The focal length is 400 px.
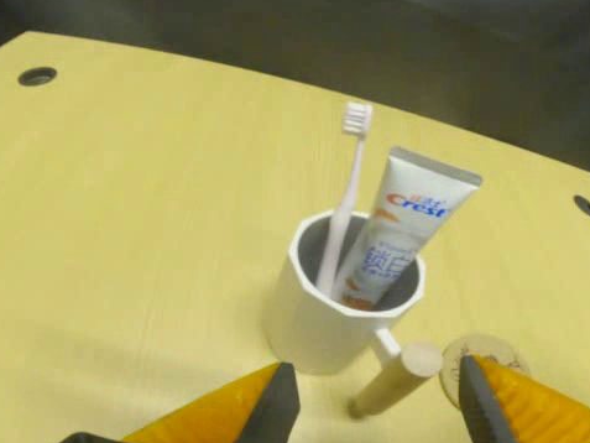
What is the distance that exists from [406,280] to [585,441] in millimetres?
173

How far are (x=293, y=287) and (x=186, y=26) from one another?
1.915 ft

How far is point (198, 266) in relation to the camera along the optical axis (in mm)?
316

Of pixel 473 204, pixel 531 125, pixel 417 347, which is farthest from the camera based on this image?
pixel 531 125

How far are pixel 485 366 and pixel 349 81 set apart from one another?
1.937 feet

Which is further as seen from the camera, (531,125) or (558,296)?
(531,125)

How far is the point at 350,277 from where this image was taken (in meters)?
0.237

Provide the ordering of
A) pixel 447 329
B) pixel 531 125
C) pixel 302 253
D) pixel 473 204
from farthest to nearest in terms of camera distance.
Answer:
pixel 531 125 > pixel 473 204 > pixel 447 329 > pixel 302 253

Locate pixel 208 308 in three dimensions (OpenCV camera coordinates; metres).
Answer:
(-0.068, 0.075, 0.292)

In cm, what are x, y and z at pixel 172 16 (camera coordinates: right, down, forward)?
(-23.1, -38.3, 57.4)

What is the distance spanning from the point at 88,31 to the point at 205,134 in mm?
449

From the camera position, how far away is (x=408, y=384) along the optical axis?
18.5cm

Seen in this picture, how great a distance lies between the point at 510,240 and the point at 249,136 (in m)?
0.353

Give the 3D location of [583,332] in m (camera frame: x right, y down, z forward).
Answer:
(0.316, 0.154, 0.346)

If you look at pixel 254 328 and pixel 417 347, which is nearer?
pixel 417 347

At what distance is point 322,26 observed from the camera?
55.4 cm

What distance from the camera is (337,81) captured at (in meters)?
0.620

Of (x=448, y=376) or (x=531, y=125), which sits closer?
(x=448, y=376)

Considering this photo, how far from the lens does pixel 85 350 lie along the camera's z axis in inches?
9.40

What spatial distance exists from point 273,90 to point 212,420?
0.539m

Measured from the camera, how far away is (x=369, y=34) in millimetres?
552

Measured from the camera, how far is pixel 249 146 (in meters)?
0.449

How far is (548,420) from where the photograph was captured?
0.281 feet
